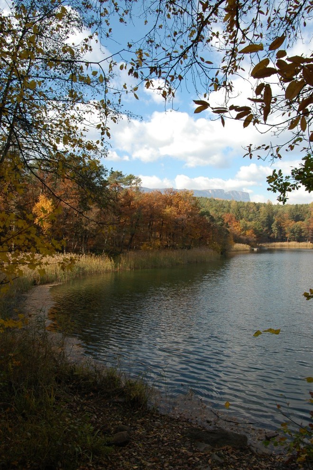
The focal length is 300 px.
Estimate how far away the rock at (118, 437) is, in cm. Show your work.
Endpoints: (110, 439), (130, 439)
Physical span ~ 22.7 cm
Span in pixels = 130 - 110 = 20 px
Depth = focal length * physical span / span in pixels = 300 * 22.7 / 20 = 340.5 cm
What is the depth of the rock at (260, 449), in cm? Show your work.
Endpoints: (248, 445), (272, 452)
Physical span ~ 31.5 cm
Span in pixels = sqrt((272 - 248)**2 + (452 - 445)**2) = 25 px
Depth = focal length * physical span / span in pixels = 300 * 31.5 / 25 = 378.0 cm
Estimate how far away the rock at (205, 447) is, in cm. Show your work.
Endpoints: (196, 447), (212, 447)
Physical span ~ 20.0 cm
Span in pixels = 212 - 196 = 16 px
Depth = focal length * physical span / span in pixels = 300 * 20.0 / 16 = 375.0 cm
